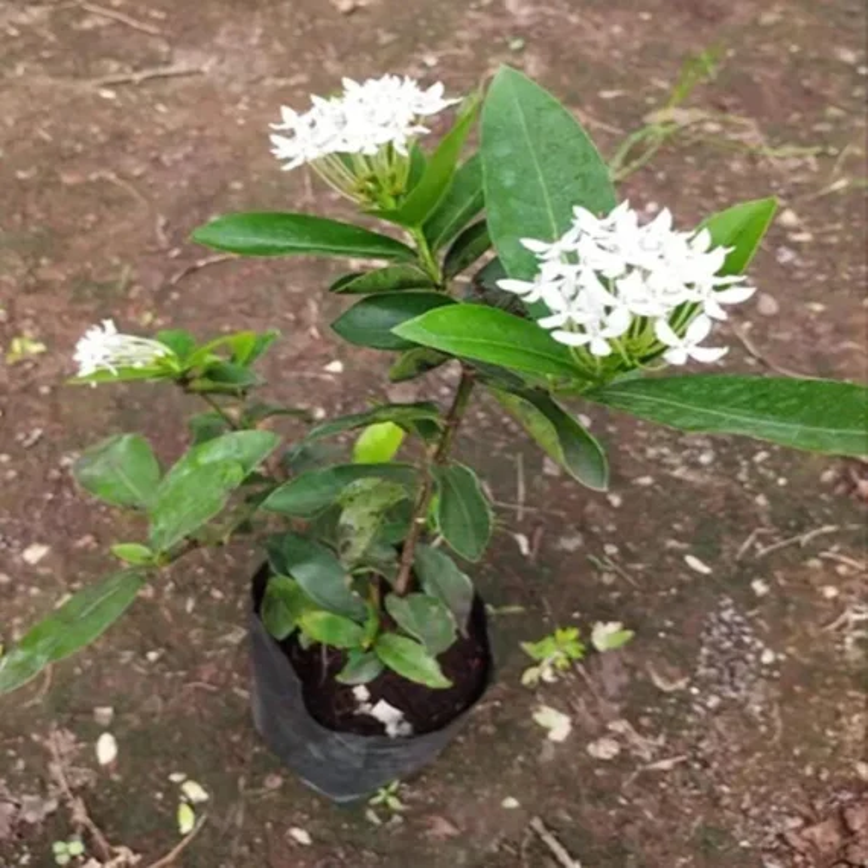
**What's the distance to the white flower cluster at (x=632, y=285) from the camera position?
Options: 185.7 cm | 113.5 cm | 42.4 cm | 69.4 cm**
69.4 cm

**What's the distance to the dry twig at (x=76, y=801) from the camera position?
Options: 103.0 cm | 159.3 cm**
103.0 cm

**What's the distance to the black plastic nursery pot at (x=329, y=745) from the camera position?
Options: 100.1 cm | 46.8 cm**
100.1 cm

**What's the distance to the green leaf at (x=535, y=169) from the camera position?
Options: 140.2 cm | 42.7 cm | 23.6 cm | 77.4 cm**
77.4 cm

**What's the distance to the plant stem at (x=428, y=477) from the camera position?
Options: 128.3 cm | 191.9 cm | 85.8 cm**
85.8 cm

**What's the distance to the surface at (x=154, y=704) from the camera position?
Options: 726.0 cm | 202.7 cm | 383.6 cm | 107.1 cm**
107.1 cm

